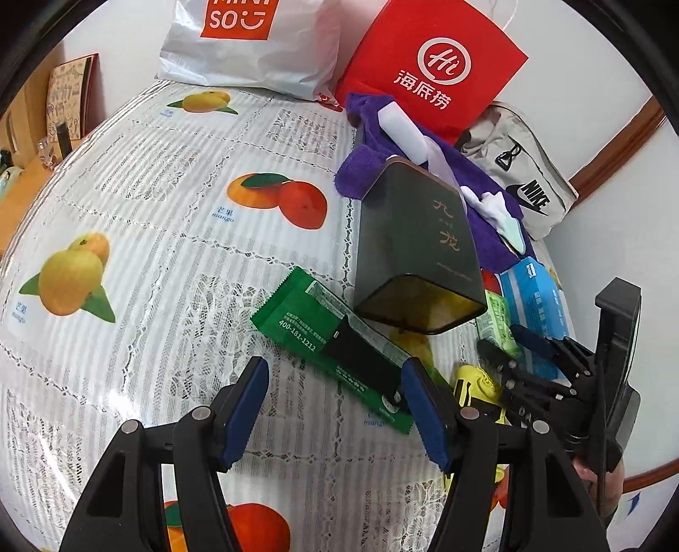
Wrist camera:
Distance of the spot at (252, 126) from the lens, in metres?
0.224 m
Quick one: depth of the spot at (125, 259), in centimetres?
12.6 cm
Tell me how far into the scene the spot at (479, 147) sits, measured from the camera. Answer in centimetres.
38.2 cm
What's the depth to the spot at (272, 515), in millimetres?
103 mm
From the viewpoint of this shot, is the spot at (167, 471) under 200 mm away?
yes
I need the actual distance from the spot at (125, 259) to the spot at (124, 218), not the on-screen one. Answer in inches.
1.4 in
